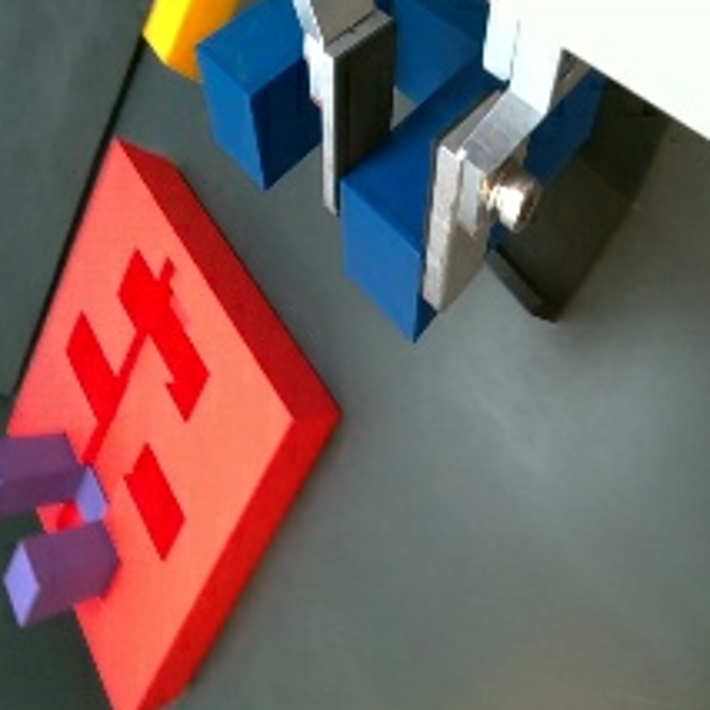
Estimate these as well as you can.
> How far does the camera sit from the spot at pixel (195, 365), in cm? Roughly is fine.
40 centimetres
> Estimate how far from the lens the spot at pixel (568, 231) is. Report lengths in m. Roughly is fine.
0.26 metres
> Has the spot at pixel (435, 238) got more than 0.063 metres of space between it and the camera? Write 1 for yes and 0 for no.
1
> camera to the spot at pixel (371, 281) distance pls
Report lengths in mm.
169 millimetres
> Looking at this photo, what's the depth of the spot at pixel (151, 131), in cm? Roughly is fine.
45 centimetres
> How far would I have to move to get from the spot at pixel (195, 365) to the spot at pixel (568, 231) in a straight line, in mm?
272 millimetres
